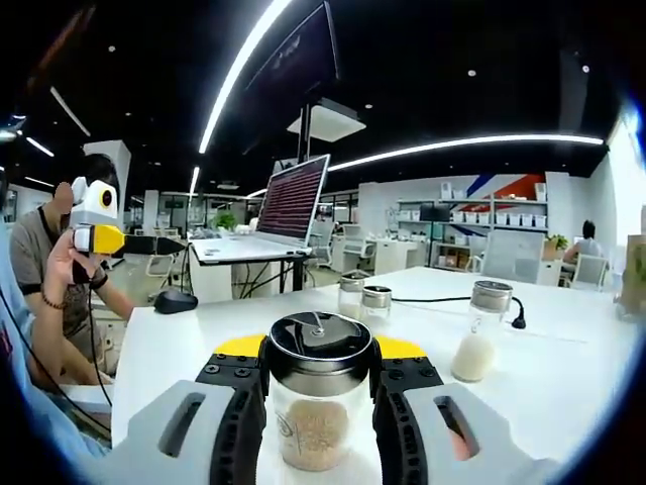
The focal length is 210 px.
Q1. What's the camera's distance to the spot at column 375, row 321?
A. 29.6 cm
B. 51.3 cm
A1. A

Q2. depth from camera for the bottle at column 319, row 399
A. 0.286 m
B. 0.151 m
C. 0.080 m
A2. C

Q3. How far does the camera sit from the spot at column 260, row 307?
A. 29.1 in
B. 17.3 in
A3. B

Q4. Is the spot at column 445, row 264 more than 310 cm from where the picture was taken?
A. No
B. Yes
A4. B

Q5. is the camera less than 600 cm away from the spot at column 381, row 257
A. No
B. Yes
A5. B

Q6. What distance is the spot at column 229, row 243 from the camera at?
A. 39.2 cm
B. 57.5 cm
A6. B

